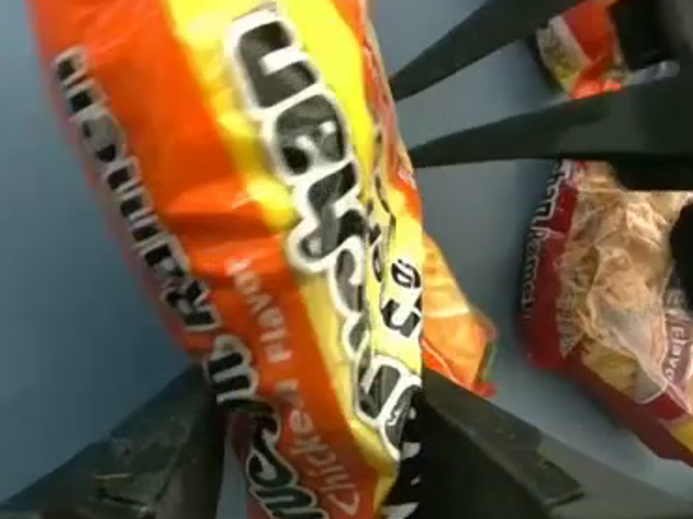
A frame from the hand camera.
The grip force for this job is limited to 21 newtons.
Is it the spot at (21, 471) or the spot at (355, 90) that's farther from the camera? -> The spot at (21, 471)
The spot at (180, 454) — depth? -> 6.6cm
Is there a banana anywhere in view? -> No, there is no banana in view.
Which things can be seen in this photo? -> An orange and yellow chicken-flavor ramen packet, other noodle packets at the right, dark gripper parts and a blue-grey surface.
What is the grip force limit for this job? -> 21 newtons
what's the real distance the spot at (275, 443) to the orange packet at (266, 254) -> 2.7cm
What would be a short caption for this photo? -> Gripper with ramen noodle packets
